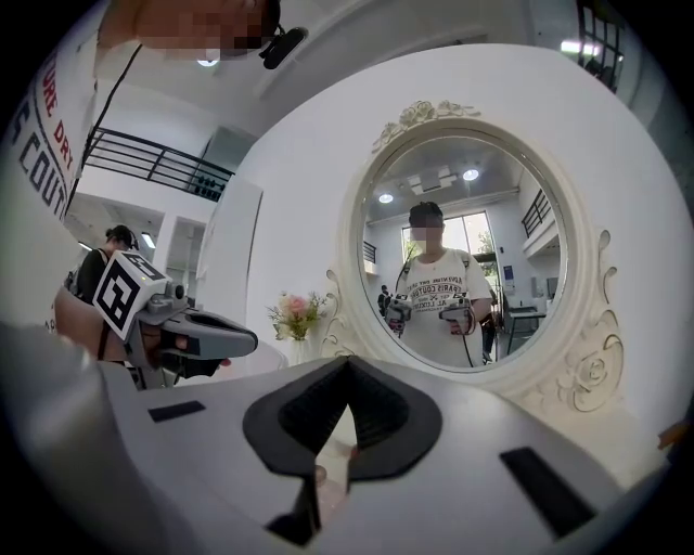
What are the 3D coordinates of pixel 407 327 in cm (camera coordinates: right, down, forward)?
(12.5, 11.3, 33.2)

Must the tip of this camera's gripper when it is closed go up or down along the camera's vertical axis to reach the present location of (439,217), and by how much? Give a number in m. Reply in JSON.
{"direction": "up", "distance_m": 0.186}

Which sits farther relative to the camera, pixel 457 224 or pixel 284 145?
pixel 284 145

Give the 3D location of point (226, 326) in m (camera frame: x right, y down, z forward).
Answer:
(-0.160, 0.067, 0.180)

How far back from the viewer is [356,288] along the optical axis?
38.2 cm

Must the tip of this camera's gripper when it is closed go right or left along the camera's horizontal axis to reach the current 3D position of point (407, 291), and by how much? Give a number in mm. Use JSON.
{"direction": "right", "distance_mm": 136}

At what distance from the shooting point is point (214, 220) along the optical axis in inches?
37.32

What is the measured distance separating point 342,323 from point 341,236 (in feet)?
0.74

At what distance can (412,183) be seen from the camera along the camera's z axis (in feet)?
1.24

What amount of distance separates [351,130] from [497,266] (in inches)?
25.68

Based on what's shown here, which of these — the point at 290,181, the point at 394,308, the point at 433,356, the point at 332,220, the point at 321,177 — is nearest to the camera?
the point at 433,356

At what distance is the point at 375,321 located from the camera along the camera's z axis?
1.164ft

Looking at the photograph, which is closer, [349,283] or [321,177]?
[349,283]

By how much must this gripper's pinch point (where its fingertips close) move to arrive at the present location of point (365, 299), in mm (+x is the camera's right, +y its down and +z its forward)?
(47, 5, 275)

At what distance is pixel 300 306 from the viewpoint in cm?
39.7

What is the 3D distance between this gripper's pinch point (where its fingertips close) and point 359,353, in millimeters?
280

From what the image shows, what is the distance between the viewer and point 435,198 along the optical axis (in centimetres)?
34.3

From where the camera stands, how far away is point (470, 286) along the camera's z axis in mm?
279

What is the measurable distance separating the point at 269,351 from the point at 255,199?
101.4cm

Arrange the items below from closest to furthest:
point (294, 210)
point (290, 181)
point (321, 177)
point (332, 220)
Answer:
1. point (332, 220)
2. point (321, 177)
3. point (294, 210)
4. point (290, 181)

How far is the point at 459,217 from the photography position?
0.31 meters

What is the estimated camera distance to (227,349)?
143 mm

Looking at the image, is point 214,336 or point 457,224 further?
point 457,224

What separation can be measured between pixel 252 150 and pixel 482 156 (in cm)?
326.8

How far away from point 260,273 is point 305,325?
0.54m

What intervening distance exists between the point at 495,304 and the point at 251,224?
126.9 cm

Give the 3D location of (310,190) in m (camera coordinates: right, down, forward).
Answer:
(-0.155, -0.345, 0.611)
